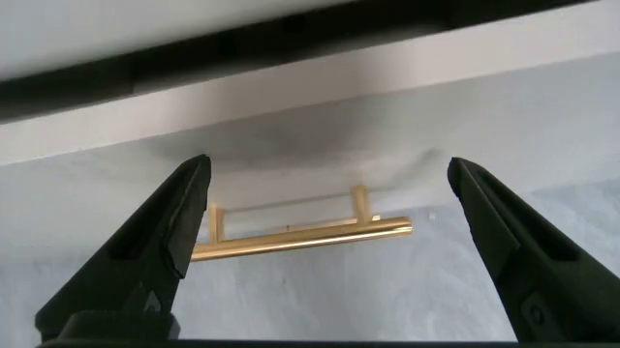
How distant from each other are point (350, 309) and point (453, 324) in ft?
0.639

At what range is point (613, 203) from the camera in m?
0.588

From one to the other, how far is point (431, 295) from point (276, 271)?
310mm

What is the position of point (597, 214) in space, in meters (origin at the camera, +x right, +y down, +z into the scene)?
(0.544, 0.077, 0.588)

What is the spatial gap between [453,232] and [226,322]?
1.635ft

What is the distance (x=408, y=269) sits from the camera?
618mm

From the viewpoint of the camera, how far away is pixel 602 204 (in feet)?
1.936

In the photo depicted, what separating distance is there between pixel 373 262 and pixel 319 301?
13.4cm

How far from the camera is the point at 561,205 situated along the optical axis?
0.600 m

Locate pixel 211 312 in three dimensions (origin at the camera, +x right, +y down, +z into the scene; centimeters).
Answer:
(-20.4, 29.5, 66.2)

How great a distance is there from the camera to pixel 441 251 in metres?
0.616

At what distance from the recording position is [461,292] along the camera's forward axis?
59.6 centimetres

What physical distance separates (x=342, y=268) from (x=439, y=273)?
187 mm

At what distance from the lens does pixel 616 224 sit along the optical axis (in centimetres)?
57.9

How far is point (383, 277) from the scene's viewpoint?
2.041 feet

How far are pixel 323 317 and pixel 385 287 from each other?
0.137 m

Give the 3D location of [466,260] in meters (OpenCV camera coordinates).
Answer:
(0.305, 0.169, 0.606)

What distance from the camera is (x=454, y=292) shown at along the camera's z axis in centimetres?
59.8
